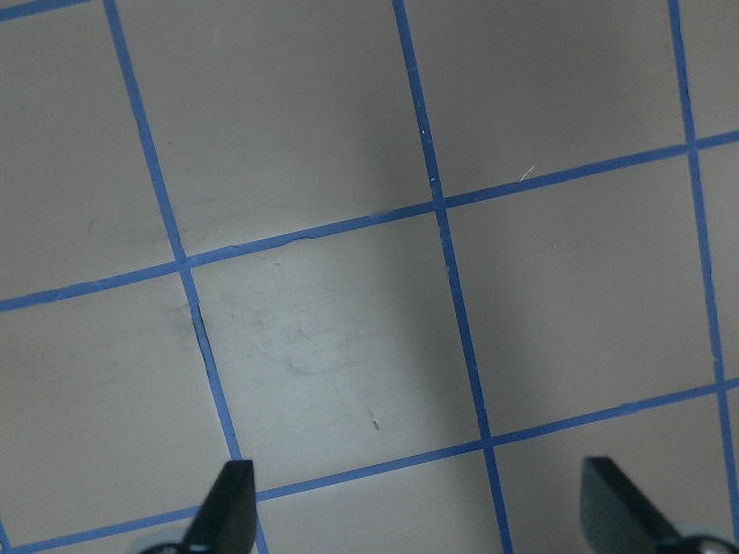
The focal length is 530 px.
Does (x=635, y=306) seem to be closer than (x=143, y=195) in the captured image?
No

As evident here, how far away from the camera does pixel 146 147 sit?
1.544 feet

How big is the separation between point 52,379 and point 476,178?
17.12 inches

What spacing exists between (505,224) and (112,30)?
38.4 centimetres

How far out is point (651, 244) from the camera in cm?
50.7

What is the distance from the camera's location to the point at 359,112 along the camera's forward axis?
47.6 cm

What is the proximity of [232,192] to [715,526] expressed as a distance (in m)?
0.594

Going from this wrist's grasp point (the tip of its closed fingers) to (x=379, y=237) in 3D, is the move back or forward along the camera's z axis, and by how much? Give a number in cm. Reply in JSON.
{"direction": "forward", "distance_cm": 33.3}

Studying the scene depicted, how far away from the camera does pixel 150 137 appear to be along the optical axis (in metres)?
0.470

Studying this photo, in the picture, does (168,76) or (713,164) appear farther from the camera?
(713,164)

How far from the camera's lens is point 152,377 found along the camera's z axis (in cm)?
50.1

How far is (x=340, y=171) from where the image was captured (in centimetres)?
48.2

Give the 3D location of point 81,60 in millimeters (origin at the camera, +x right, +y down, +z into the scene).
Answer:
(-252, -185, 457)

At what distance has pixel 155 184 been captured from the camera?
476mm

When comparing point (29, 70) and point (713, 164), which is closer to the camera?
point (29, 70)

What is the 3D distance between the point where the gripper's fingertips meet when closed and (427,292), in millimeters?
347

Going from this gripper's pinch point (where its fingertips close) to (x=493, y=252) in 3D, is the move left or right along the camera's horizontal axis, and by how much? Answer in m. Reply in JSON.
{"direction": "right", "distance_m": 0.100}

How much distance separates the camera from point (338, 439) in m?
0.519

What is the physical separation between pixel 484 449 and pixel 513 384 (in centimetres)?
7.1

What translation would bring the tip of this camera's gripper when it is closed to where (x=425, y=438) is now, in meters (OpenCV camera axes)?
(0.038, 0.100, 0.363)

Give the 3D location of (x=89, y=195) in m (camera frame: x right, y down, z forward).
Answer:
(-0.253, -0.072, 0.474)

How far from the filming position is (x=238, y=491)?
0.426ft

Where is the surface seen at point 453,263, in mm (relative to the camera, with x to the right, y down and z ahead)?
(74, -12, 500)

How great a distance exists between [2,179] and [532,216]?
476 millimetres

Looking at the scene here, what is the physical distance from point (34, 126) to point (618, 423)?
0.610 meters

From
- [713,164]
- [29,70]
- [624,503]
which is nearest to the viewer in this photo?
[624,503]

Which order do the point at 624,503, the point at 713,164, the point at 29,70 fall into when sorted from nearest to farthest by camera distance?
the point at 624,503, the point at 29,70, the point at 713,164
